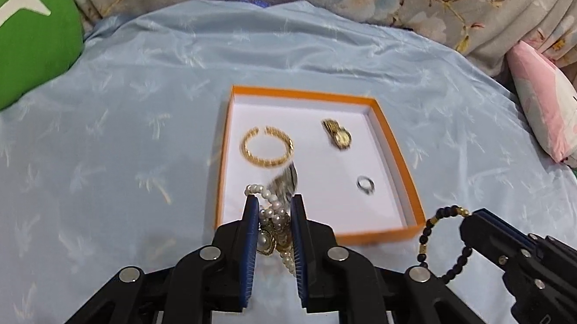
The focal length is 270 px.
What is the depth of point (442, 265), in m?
0.222
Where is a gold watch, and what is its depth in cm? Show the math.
Location: (337, 134)
Edges: (330, 118), (346, 149)
Apparent size = √((346 − 330)² + (149 − 118)²) = 35 px
True size ≈ 4.7 cm
Distance = focal length × true size / apparent size = 270 × 4.7 / 35 = 36.3 cm
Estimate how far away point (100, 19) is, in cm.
46.5
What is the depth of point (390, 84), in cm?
45.5
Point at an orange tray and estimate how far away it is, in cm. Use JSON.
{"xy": [400, 171], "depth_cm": 29.0}
